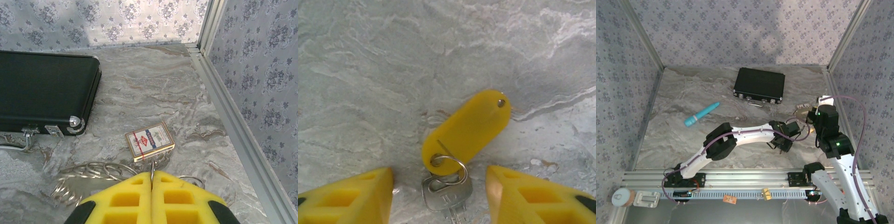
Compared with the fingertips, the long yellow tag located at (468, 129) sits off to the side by 1.4 cm to the right.
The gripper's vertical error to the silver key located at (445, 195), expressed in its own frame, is 1.4 cm down.
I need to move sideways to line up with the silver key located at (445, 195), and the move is 0.4 cm to the right.
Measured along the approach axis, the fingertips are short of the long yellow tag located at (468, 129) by 0.9 cm.
